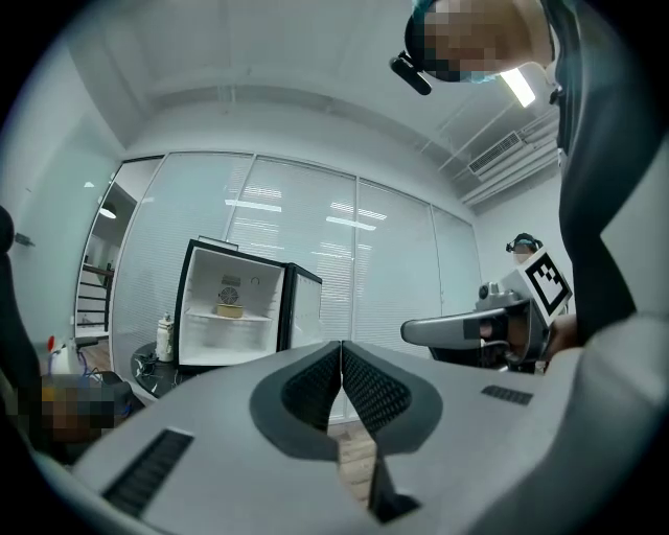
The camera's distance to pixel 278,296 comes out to 68 cm.
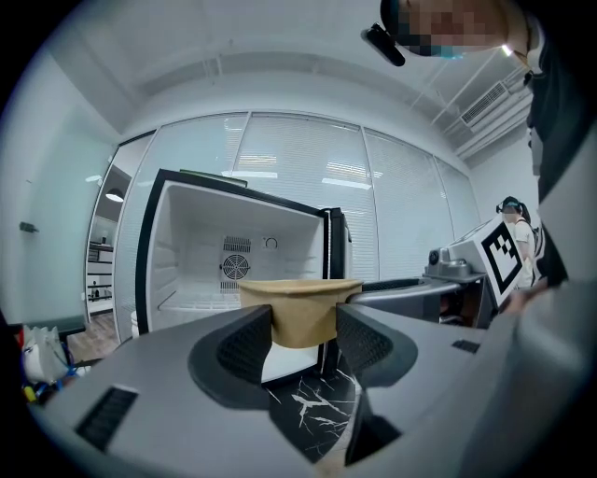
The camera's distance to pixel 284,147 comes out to 100 cm.
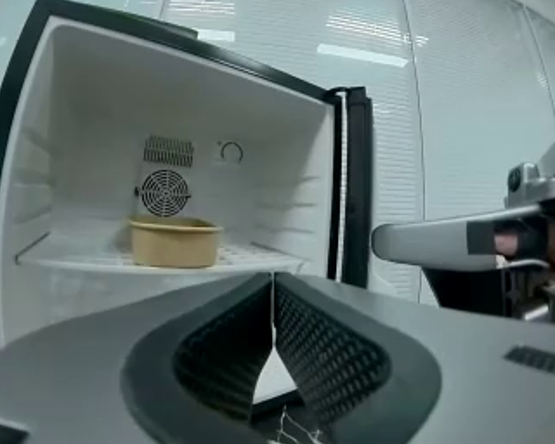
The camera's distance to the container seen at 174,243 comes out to 29 cm.
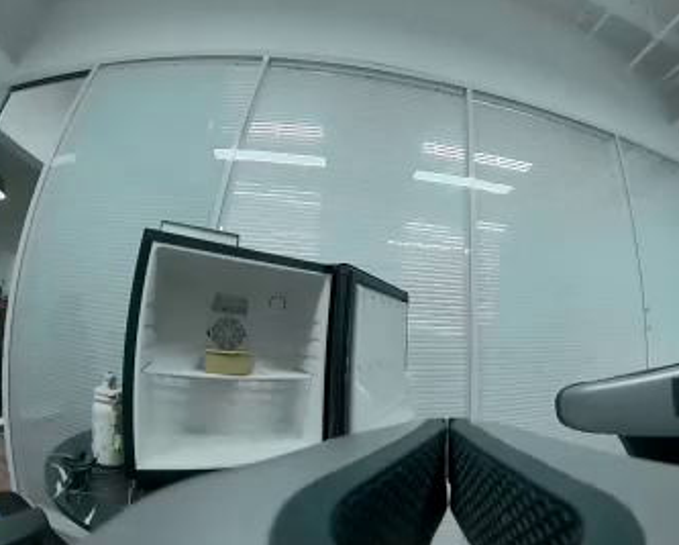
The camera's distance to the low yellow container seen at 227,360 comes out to 66 cm.
